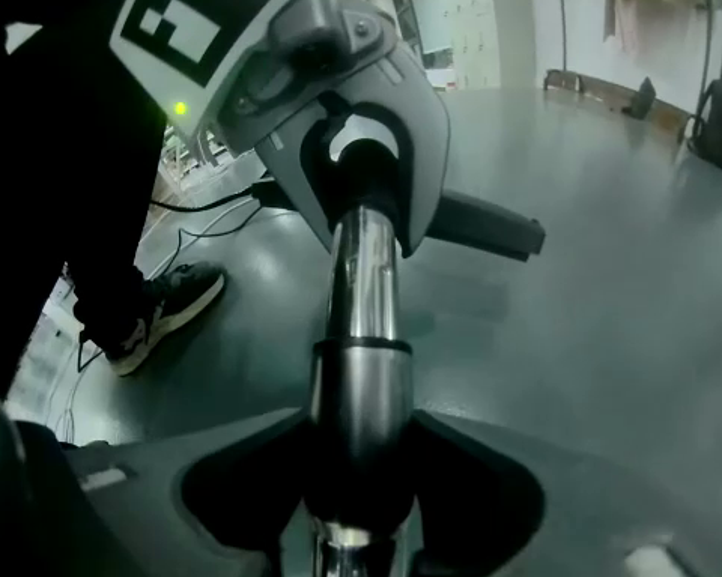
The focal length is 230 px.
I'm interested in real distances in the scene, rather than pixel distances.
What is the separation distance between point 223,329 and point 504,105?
129.0cm

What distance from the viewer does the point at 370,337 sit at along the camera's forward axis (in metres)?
0.093

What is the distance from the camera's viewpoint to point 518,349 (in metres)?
0.194

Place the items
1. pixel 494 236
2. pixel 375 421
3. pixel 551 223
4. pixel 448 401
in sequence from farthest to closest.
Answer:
1. pixel 551 223
2. pixel 448 401
3. pixel 494 236
4. pixel 375 421

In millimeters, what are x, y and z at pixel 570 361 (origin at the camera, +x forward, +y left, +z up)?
(168, -204, -69)

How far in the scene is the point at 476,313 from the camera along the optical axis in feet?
0.759

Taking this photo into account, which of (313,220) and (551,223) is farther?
(551,223)

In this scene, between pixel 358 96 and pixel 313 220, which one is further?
pixel 313 220

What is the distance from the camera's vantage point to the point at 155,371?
313mm

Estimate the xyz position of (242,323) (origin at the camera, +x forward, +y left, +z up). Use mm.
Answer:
(322, 180, -53)

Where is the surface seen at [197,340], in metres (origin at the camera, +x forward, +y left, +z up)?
(0.328, 0.274, -0.085)

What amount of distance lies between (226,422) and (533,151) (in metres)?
0.799

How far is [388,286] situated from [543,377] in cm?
18.9

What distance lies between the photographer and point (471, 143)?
52.1 centimetres

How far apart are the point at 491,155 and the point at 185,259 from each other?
0.832 metres

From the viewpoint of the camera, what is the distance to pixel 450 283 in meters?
0.266

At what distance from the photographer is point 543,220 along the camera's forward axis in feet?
0.943

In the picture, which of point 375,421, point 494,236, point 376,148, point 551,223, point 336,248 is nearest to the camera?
point 375,421

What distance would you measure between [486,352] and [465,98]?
1371 mm

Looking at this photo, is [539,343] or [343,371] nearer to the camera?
[343,371]

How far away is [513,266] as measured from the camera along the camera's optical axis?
253mm

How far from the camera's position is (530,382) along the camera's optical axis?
0.171 metres

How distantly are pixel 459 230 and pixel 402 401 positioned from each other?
0.420ft
